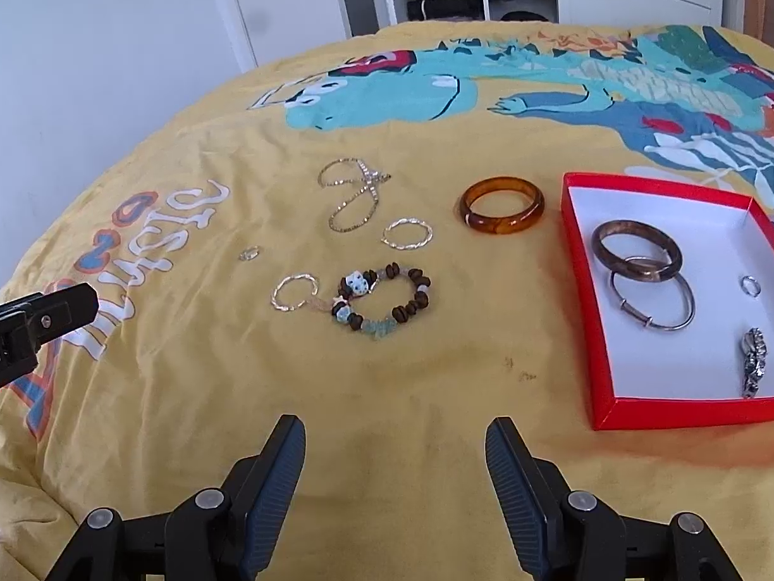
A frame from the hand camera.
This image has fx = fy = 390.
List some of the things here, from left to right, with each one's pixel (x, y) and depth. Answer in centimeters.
1. brown beaded bracelet: [358, 283]; 28.0 cm
2. dark brown bangle: [525, 219]; 29.9 cm
3. dark brown bangle: [647, 271]; 23.0 cm

